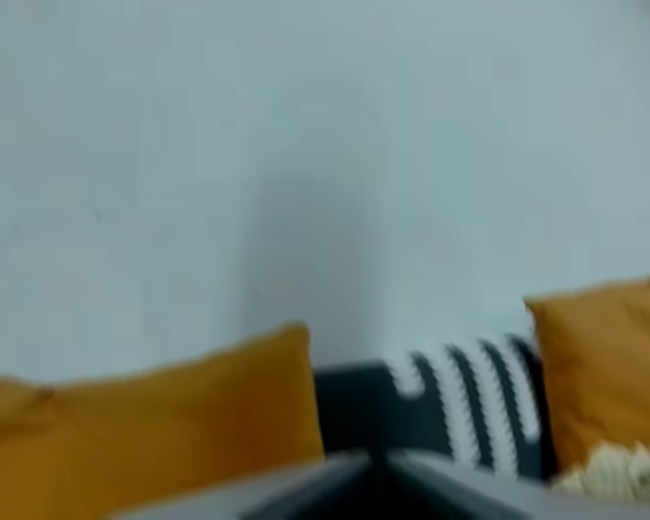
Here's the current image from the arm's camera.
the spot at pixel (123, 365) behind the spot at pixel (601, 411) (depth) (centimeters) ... 11
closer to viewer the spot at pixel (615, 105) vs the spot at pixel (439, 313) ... spot at pixel (439, 313)
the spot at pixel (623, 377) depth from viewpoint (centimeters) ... 29
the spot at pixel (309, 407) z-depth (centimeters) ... 27
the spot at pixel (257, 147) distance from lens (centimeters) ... 44
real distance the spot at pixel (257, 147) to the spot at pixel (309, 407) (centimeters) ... 36
